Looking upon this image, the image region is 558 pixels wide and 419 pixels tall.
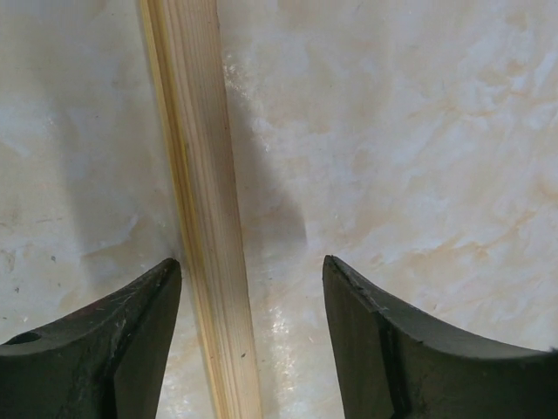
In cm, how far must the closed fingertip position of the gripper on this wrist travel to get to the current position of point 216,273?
1.5

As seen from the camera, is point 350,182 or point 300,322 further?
point 300,322

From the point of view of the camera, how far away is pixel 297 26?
0.427ft

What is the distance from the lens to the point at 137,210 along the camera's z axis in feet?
0.447

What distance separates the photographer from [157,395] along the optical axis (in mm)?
113

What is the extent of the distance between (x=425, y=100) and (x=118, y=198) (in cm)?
12.7

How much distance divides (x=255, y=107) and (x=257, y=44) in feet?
0.069

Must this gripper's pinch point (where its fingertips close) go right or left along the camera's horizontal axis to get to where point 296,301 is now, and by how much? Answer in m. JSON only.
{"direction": "right", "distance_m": 0.019}

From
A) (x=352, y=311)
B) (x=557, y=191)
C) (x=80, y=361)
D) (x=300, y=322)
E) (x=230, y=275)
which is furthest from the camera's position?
(x=557, y=191)

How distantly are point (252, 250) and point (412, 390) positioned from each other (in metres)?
0.099

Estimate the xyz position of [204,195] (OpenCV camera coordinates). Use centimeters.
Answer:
(-2.8, -0.5, 13.9)

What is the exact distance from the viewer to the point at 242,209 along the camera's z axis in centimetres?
15.0

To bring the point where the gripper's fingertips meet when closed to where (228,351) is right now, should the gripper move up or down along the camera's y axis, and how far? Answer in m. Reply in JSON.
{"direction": "down", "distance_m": 0.043}

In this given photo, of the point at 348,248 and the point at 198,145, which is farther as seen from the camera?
the point at 348,248

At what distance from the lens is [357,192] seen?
0.538 ft

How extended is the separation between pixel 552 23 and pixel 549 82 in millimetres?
25

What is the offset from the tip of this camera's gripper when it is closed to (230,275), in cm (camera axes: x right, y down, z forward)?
(-0.9, 0.6, 0.8)

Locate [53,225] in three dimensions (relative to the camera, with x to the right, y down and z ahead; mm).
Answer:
(-80, 6, 128)

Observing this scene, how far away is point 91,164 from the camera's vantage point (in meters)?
0.125

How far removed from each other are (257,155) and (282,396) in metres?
0.131

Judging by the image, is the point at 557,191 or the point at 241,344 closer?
the point at 241,344

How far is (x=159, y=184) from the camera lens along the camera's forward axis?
13.5cm

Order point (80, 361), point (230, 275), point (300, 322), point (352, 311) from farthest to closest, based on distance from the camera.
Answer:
point (300, 322)
point (230, 275)
point (352, 311)
point (80, 361)

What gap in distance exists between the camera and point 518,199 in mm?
197

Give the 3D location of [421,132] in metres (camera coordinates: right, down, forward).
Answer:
(0.060, -0.033, 0.163)

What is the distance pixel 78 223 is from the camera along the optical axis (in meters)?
0.131
